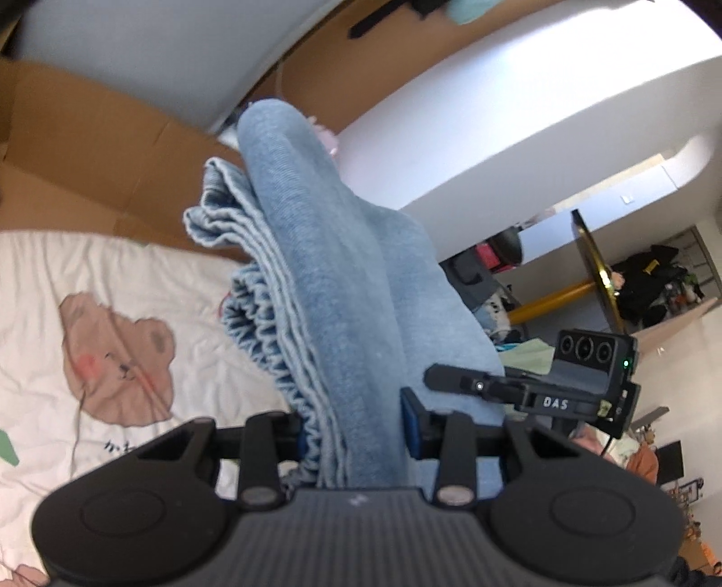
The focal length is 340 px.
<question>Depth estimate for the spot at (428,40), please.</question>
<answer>51.7 cm</answer>
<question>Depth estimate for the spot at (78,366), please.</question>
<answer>32.8 cm</answer>
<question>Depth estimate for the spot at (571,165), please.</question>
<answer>47.4 cm</answer>
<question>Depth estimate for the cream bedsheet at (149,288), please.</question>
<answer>45.6 cm</answer>
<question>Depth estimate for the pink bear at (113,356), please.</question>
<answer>37.4 cm</answer>
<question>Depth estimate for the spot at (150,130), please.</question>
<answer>35.2 cm</answer>
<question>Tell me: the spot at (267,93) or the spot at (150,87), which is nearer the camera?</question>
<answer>The spot at (150,87)</answer>
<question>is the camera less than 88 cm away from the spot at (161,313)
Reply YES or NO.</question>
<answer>YES</answer>
